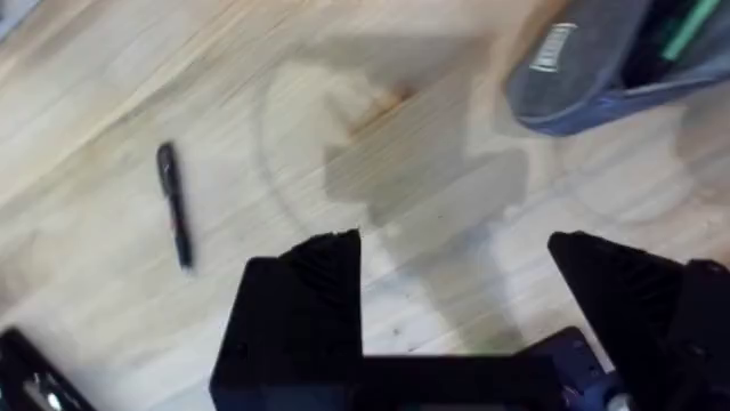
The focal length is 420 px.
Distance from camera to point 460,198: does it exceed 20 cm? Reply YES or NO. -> YES
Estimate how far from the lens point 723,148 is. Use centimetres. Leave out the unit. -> 38.3
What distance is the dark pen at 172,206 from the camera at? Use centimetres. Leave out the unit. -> 41.2
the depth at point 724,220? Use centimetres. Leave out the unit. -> 39.9
